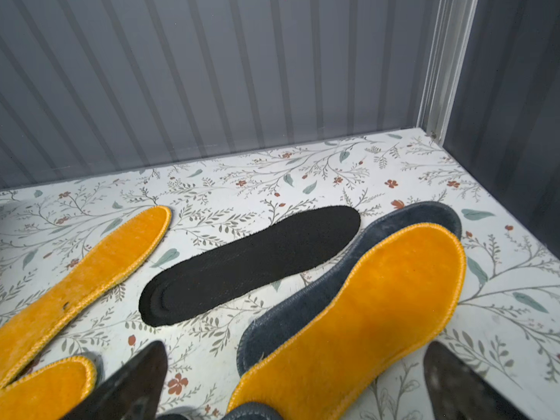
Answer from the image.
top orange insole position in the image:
<359, 313>
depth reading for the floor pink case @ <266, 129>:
No floor pink case in this image
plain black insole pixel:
<251, 261>
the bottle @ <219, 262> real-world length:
No bottle visible
